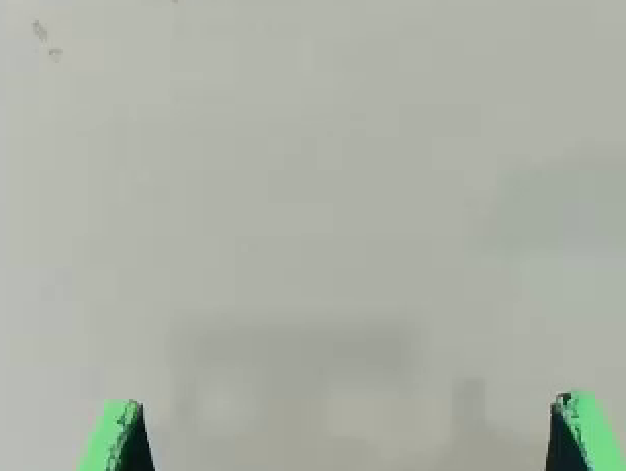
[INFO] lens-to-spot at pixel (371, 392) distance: 24.4 centimeters.
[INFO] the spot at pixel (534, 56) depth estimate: 24.9 centimeters.
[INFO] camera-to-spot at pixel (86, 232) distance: 26.0 centimeters.
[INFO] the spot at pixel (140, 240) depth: 25.8 centimeters.
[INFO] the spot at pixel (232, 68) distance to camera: 25.9 centimeters.
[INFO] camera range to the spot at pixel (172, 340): 25.3 centimeters.
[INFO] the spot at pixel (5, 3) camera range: 27.3 centimeters.
